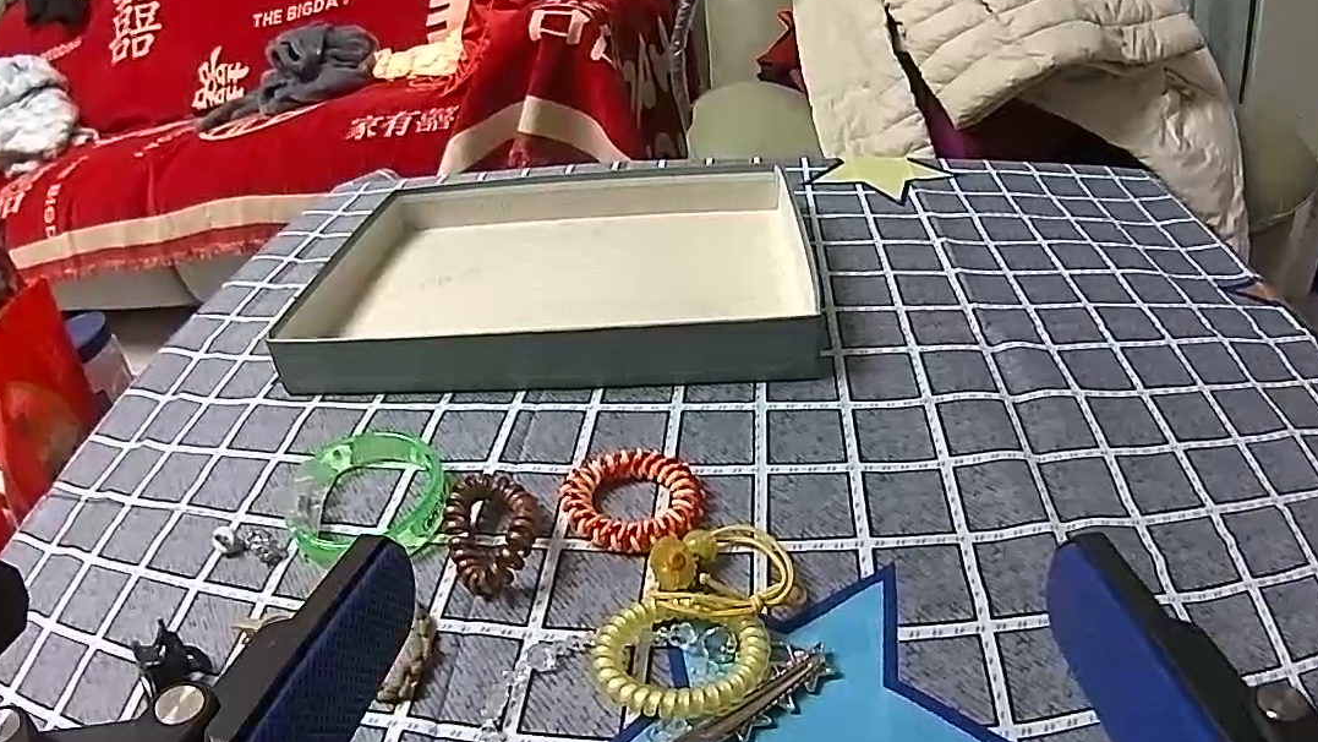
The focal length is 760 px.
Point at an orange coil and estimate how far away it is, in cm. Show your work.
Position in the image: (656, 467)
Edges: (572, 529), (690, 470)
Span in pixels = sqrt((690 - 572)^2 + (529 - 470)^2) = 132 px
Real span: about 5.3 cm
Distance from the camera = focal length * real span / span in pixels = 760 * 5.3 / 132 = 30.5 cm
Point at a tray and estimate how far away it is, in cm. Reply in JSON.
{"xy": [628, 273], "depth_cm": 46.3}
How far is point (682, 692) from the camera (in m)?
0.209
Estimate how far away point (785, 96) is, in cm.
97.0
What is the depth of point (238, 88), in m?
1.529
